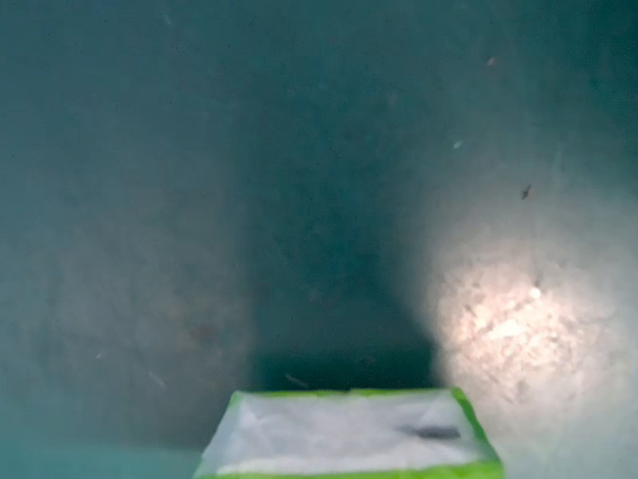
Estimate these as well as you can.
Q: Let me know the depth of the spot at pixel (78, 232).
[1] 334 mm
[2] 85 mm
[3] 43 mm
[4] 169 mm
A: 2
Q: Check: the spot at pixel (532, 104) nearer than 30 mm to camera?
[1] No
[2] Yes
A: 1
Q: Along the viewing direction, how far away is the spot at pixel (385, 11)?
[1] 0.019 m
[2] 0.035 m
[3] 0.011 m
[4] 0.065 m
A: 4
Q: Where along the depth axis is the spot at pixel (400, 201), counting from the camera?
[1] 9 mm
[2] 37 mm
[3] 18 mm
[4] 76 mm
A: 4
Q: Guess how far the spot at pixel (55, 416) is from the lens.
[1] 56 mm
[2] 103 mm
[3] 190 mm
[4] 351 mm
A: 2
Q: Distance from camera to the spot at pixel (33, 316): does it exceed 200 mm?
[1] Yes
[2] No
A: 2
